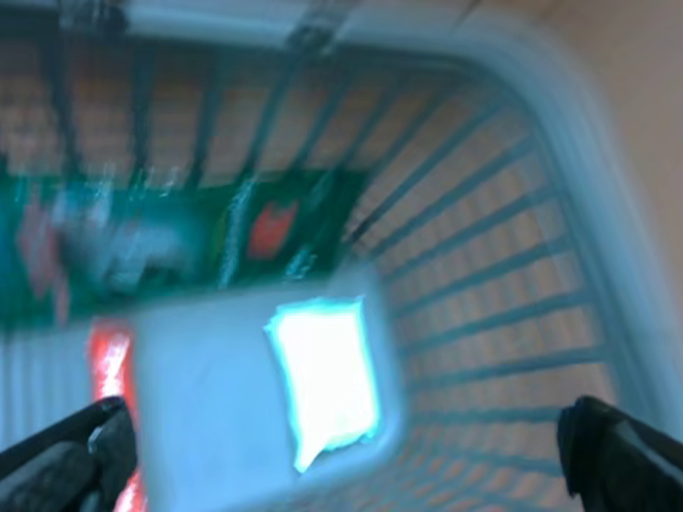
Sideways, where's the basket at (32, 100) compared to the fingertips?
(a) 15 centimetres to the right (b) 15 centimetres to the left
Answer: b
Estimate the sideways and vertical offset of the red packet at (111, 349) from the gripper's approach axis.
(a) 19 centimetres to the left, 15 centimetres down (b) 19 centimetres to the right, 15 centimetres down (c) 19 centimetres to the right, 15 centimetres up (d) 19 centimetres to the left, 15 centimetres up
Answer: a
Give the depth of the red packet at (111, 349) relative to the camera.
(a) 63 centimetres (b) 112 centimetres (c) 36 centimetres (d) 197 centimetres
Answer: c
